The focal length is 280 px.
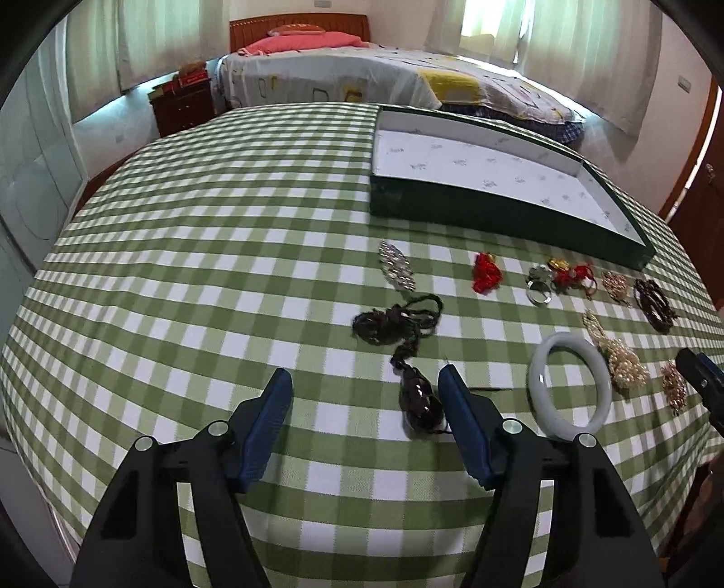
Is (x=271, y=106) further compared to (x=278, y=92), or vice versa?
(x=278, y=92)

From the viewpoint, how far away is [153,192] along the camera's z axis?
23.0 centimetres

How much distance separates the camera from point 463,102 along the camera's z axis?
545 mm

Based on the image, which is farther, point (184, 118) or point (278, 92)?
point (184, 118)

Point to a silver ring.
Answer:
[539,290]

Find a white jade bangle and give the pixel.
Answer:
(569, 382)

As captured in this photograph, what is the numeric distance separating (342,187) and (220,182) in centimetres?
12.6

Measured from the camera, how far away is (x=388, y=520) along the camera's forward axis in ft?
0.300

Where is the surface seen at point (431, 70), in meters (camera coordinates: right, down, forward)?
(0.154, -0.542, 0.466)

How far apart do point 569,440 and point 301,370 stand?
0.149 meters

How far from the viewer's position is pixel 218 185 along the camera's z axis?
228 millimetres

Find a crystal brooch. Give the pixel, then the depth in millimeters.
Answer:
[397, 270], 165 millimeters

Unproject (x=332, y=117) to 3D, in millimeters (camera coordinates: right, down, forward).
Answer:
(-50, -279, 350)

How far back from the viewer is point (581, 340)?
14.0 centimetres

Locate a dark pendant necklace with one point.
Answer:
(407, 344)

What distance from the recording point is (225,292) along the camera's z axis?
155 millimetres

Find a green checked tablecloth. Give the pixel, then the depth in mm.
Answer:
(226, 272), 165 mm

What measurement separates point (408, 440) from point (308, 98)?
1.034m

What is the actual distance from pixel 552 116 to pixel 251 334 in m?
1.455

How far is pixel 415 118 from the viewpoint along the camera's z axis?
300mm

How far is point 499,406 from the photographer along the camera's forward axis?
0.124 meters

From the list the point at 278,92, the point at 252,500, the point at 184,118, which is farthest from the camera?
the point at 184,118
